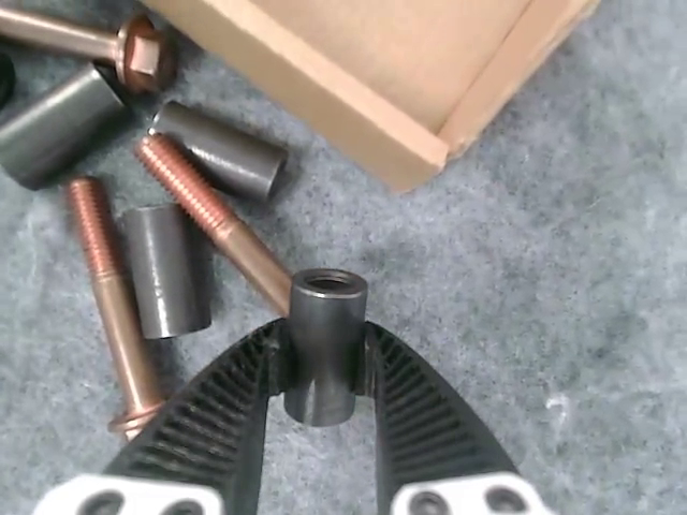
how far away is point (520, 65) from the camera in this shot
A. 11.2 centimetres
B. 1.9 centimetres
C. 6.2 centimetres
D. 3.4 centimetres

A.

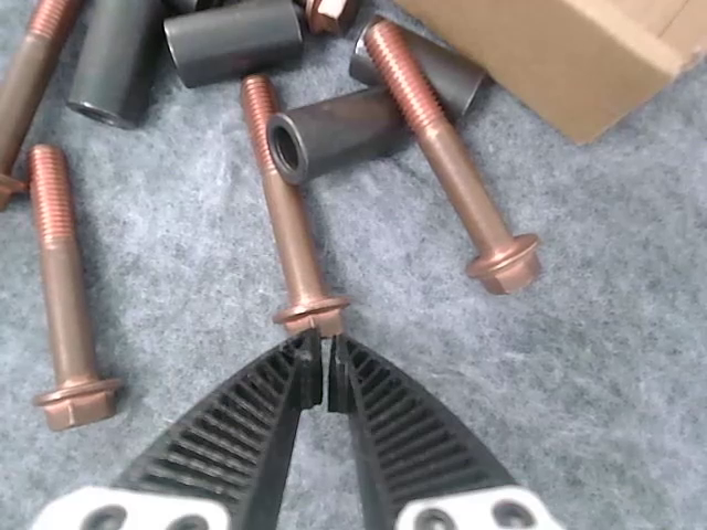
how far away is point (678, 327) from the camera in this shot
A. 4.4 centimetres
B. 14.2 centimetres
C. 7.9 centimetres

B.

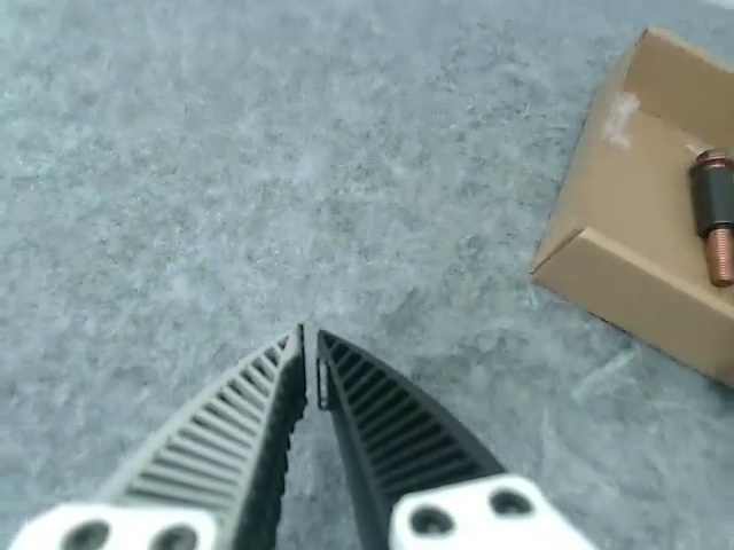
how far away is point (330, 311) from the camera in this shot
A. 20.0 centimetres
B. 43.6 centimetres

A.

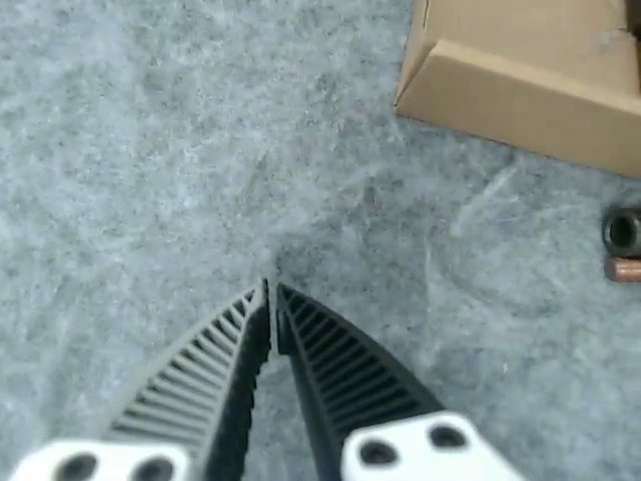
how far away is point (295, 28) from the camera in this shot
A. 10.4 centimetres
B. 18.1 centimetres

B.

